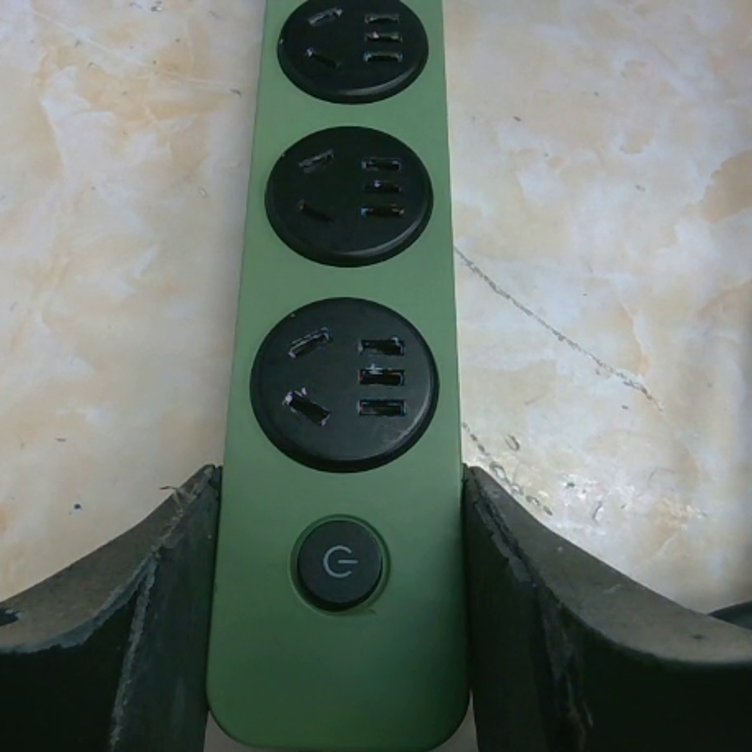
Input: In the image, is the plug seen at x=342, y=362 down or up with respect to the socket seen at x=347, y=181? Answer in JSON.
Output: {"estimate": "down"}
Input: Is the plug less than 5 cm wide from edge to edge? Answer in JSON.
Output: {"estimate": true}
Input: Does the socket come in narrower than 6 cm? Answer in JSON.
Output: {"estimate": true}
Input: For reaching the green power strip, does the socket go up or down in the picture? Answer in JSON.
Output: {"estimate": "down"}
